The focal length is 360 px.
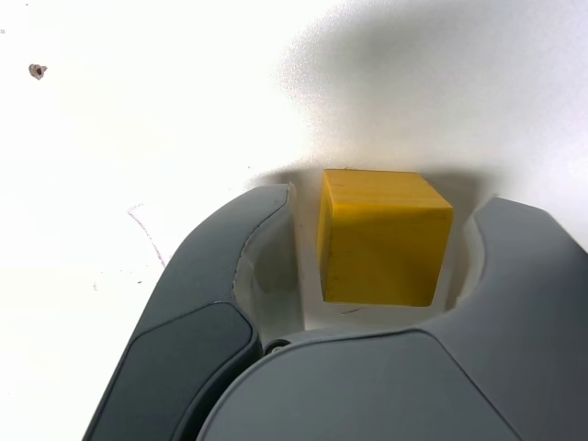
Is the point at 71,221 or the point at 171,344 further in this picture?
the point at 71,221

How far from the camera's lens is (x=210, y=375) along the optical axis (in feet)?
0.203

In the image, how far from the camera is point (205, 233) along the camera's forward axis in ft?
0.311

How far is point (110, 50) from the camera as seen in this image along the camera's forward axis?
13.0 cm

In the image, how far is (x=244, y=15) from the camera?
125mm

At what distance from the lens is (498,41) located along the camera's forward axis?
5.02 inches

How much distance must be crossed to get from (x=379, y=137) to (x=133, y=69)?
0.097 meters

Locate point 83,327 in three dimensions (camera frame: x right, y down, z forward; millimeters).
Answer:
(-107, 55, 183)

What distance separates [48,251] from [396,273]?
15.5 cm

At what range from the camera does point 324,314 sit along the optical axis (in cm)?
17.7

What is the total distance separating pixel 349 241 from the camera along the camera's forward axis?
11.5cm

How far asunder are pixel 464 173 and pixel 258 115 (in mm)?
87

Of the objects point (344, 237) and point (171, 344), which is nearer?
point (171, 344)

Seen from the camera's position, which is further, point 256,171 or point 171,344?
point 256,171

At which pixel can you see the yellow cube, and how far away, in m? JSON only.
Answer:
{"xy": [382, 237], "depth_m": 0.114}

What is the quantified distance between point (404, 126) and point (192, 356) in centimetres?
11.5

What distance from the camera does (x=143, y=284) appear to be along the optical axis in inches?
6.76

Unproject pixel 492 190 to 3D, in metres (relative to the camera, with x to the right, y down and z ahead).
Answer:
(0.085, -0.013, 0.150)
